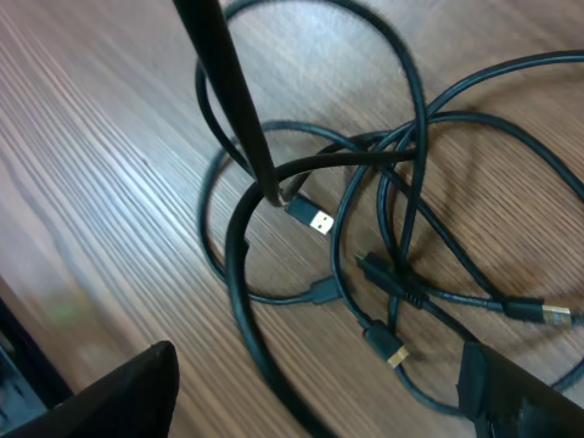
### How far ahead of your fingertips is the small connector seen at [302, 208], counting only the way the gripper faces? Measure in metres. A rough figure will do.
Around 0.17 m

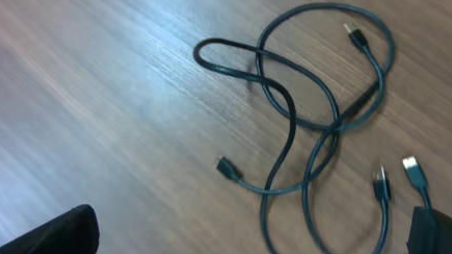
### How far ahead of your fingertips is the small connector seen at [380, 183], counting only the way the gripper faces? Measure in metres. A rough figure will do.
Around 0.20 m

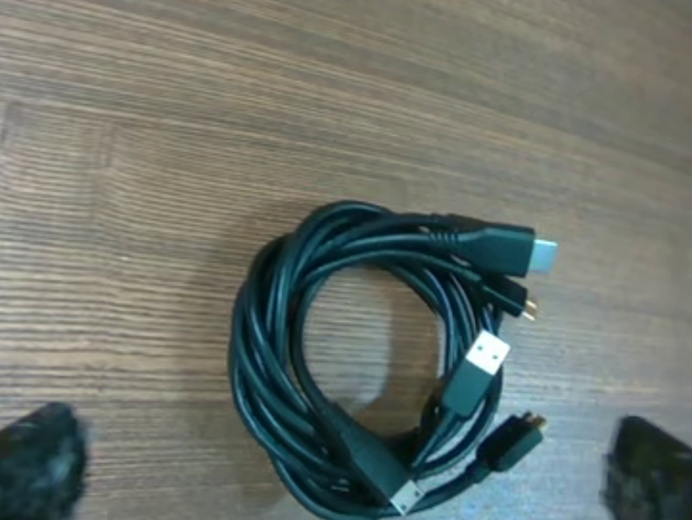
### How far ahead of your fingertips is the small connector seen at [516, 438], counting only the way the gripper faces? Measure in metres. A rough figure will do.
Around 0.10 m

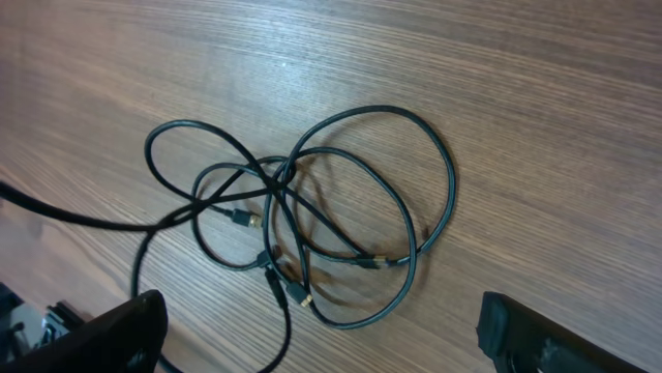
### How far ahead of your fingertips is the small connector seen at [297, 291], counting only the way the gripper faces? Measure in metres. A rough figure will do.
Around 0.19 m

